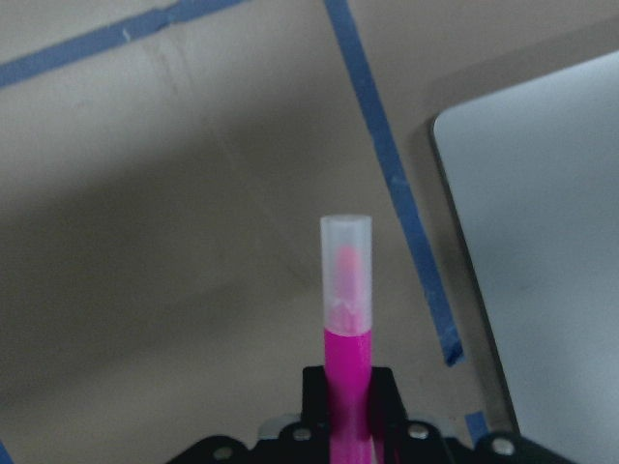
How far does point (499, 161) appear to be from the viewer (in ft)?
0.682

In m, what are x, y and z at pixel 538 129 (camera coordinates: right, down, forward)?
(0.104, -0.048, 0.206)

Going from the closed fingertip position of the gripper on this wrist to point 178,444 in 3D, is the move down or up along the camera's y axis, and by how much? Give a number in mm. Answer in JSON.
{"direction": "down", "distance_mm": 54}

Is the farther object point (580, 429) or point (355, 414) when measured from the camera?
point (580, 429)

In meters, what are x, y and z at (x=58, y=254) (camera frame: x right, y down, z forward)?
(-0.122, 0.010, 0.215)

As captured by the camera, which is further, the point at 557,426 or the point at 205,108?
the point at 557,426

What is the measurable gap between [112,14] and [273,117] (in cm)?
8.2

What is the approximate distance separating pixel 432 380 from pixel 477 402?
0.093 feet

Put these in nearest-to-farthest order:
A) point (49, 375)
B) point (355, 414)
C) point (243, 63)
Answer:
point (355, 414) → point (243, 63) → point (49, 375)

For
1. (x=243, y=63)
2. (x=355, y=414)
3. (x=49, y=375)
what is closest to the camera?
(x=355, y=414)

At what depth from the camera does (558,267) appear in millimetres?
219

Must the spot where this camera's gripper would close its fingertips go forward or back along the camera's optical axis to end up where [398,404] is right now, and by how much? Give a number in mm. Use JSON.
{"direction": "back", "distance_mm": 31}

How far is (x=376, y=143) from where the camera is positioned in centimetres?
21.2

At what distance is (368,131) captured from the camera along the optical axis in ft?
0.690

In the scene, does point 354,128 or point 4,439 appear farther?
point 4,439

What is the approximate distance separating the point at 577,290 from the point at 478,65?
0.394 feet

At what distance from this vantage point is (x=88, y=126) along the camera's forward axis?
20.4cm

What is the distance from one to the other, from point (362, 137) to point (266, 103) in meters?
0.047

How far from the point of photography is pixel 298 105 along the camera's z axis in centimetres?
20.7

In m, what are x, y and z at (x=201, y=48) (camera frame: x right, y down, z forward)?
(-0.049, -0.083, 0.200)

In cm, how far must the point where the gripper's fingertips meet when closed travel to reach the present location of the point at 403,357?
8.2

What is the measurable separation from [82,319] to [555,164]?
0.785 feet

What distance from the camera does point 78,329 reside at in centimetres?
22.3

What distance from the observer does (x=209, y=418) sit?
9.26 inches

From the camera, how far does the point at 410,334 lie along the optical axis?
231mm

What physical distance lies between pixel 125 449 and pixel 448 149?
0.224 metres

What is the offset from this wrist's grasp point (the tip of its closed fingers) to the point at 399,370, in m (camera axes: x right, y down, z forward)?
(0.034, 0.014, 0.075)
